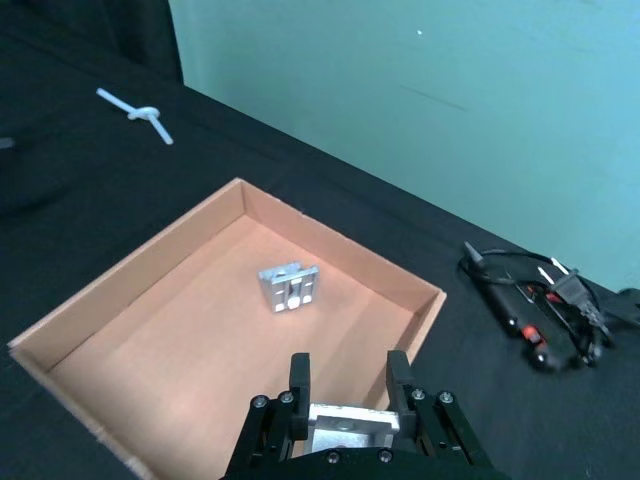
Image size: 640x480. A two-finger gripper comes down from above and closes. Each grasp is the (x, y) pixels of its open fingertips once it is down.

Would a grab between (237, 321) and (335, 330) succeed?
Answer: No

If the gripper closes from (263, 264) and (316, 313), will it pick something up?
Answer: Yes

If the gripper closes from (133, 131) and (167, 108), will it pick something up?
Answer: Yes

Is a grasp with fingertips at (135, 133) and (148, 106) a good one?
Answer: Yes

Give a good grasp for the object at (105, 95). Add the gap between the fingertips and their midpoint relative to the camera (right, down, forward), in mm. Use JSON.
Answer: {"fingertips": [[127, 129], [158, 107]], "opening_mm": 54, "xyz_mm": [-201, -141, 448]}

